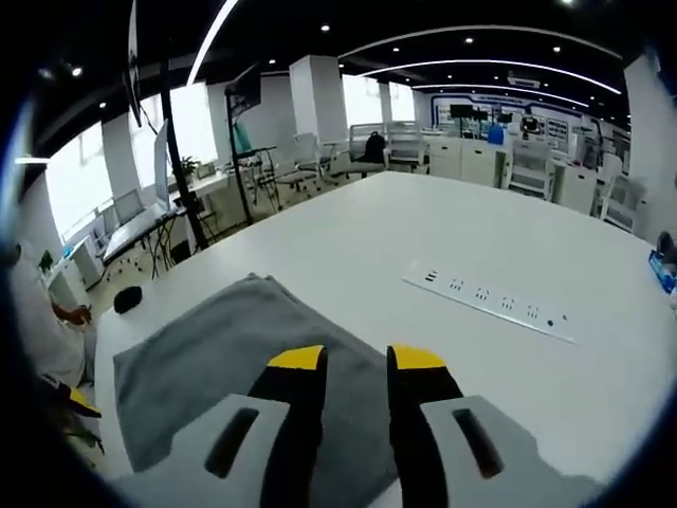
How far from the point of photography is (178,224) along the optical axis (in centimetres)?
182.2

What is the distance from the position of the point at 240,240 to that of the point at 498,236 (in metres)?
0.595

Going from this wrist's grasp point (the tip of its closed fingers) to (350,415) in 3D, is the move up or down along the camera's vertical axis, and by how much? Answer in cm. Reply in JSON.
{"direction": "down", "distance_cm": 9.7}

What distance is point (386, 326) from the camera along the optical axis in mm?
256

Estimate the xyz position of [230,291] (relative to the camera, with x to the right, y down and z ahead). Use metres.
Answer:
(-0.202, 0.075, 0.336)

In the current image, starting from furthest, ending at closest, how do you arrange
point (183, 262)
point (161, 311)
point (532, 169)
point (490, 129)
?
point (490, 129), point (532, 169), point (183, 262), point (161, 311)

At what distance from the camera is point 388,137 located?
8.192 ft

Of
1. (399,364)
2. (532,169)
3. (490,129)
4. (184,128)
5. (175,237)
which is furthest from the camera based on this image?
(184,128)

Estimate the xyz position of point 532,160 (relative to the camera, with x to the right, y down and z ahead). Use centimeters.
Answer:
(185.2, -88.2, 156.8)

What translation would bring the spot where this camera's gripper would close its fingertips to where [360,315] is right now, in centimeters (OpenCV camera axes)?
(0.3, 3.2, 14.9)

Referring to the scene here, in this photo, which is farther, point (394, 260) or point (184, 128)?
point (184, 128)

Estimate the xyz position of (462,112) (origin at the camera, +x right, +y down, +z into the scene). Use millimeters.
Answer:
(2619, -3114, 4007)

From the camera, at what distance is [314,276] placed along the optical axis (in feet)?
1.174

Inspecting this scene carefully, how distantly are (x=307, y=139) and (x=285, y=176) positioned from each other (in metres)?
0.699

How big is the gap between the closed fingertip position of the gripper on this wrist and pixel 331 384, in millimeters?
108

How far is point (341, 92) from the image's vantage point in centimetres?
375.3

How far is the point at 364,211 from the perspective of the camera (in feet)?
1.888

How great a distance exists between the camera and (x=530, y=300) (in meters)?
0.240

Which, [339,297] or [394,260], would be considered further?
[394,260]

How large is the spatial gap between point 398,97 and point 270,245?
680.9cm

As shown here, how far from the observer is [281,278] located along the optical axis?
36.2 cm

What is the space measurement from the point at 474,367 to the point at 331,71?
4880mm

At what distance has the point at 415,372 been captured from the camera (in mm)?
81

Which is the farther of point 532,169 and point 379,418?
point 532,169

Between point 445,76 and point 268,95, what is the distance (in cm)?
491.2

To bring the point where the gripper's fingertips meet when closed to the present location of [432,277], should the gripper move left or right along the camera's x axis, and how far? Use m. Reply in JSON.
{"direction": "right", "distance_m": 0.114}

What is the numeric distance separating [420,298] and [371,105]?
606.2 cm
